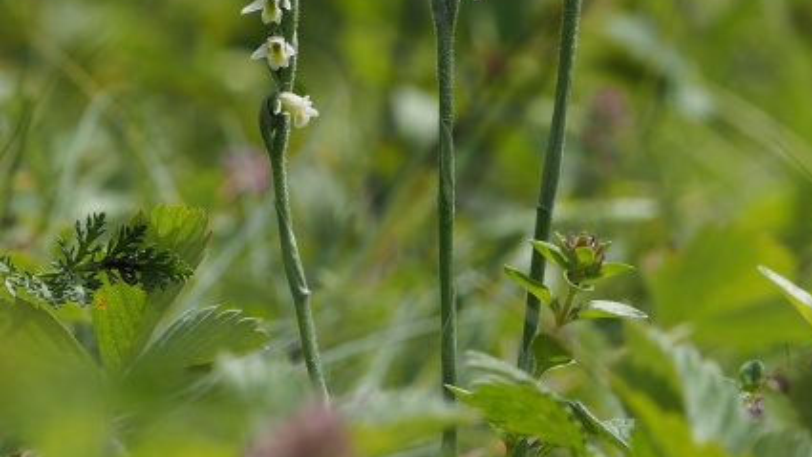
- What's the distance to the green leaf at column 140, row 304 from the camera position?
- Looks like 0.416 meters.
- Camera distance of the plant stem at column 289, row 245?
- It's roughly 0.409 meters from the lens.
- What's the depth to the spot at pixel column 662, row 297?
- Close to 0.532 meters.
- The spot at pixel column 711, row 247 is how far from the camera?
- Maybe 0.532 meters.
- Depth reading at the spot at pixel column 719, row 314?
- It's roughly 0.530 meters from the lens.
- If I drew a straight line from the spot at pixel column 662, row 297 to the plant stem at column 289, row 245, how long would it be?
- roughly 0.143 meters
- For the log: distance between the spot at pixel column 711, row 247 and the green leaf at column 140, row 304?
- approx 0.156 meters
